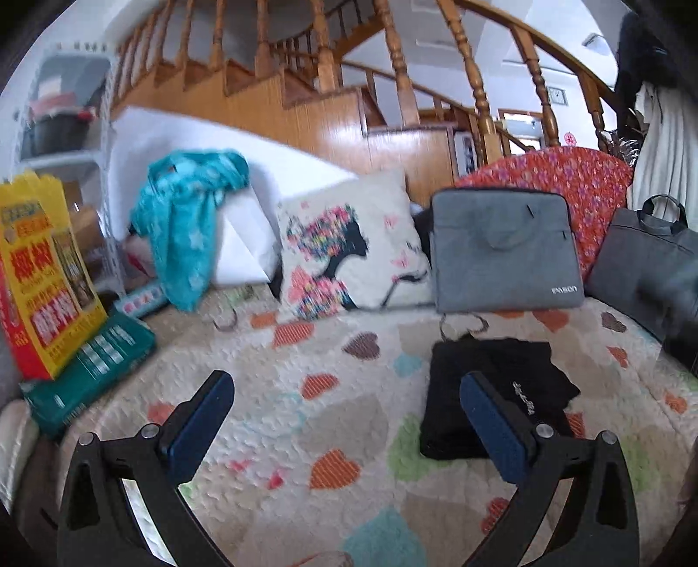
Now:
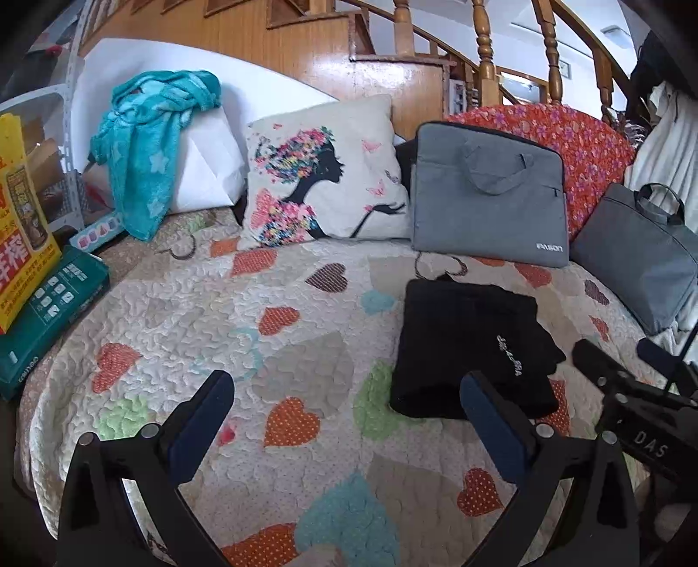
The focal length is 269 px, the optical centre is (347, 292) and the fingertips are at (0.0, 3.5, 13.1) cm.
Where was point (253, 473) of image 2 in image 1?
[299, 511]
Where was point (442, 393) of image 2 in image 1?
[465, 437]
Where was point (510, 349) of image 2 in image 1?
[524, 392]
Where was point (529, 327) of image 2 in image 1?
[543, 370]
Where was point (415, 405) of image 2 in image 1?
[442, 448]
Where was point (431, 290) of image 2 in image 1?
[454, 348]
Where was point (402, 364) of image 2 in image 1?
[429, 415]
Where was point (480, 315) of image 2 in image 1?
[495, 366]
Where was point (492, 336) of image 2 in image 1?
[508, 382]
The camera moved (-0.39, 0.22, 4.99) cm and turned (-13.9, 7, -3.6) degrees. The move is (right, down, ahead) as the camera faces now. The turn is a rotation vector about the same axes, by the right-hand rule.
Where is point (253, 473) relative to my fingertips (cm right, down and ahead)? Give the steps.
Same point in image 1: (299, 511)
Lens distortion: too large to triangulate
Depth by eye ~ 18.5 cm
Right of the camera ~ -8.2 cm
Down from the camera ~ 15.8 cm
From the fingertips = (right, down, depth) - fingertips = (-8.2, 15.8, 18.5) - (0.0, 3.5, 13.1) = (-8.2, 12.3, 5.4) cm
Between the fingers? no
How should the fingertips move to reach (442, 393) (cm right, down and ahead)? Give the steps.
Same point in image 1: (465, 437)
Lens distortion: too large to triangulate
Depth by eye ~ 22.8 cm
Right of the camera ~ 8.9 cm
Down from the camera ~ 9.4 cm
From the fingertips = (right, down, depth) - fingertips = (8.9, 9.4, 22.8) - (0.0, 3.5, 13.1) = (8.9, 5.9, 9.7) cm
Between the fingers? no
